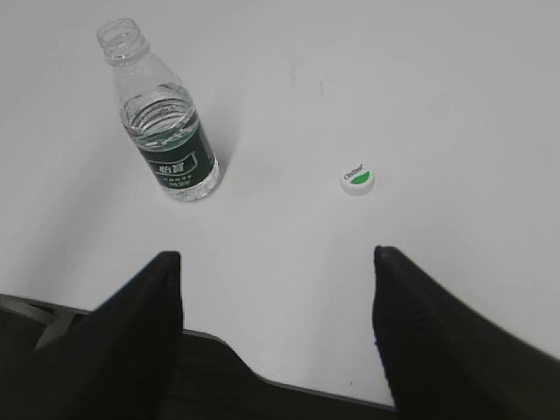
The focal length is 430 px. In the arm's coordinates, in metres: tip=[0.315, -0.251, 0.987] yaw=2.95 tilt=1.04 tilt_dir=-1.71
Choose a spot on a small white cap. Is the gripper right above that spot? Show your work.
Small white cap: at (359, 178)
Going straight down, the gripper lands at: (301, 413)
Offset right in the picture ≈ 0.061 m
Offset up in the picture ≈ 0.184 m
Picture right, in the arm's axes = (cos(yaw), sin(yaw)) = (cos(2.95), sin(2.95)) = (-0.982, 0.190)
Picture up, in the arm's axes = (-sin(yaw), cos(yaw)) = (-0.190, -0.982)
Move = offset right × picture right + offset up × picture up = 0.061 × (-0.982, 0.190) + 0.184 × (-0.190, -0.982) = (-0.095, -0.169) m
New position = tip + move = (0.315, -0.251) + (-0.095, -0.169) = (0.220, -0.420) m
Distance to move = √((-0.095)² + (-0.169)²) = 0.194 m
Lined up (within 0.02 m)? 0.194 ≥ 0.02, so no
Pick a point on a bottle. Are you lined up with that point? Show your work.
Bottle: at (160, 120)
Going straight down, the gripper lands at: (301, 413)
Offset right in the picture ≈ -0.097 m
Offset up in the picture ≈ 0.188 m
Picture right, in the arm's axes = (cos(yaw), sin(yaw)) = (cos(2.95), sin(2.95)) = (-0.982, 0.190)
Picture up, in the arm's axes = (-sin(yaw), cos(yaw)) = (-0.190, -0.982)
Move = offset right × picture right + offset up × picture up = -0.097 × (-0.982, 0.190) + 0.188 × (-0.190, -0.982) = (0.060, -0.203) m
New position = tip + move = (0.315, -0.251) + (0.060, -0.203) = (0.375, -0.454) m
Distance to move = √(0.060² + (-0.203)²) = 0.212 m
Lined up (within 0.02 m)? 0.212 ≥ 0.02, so no
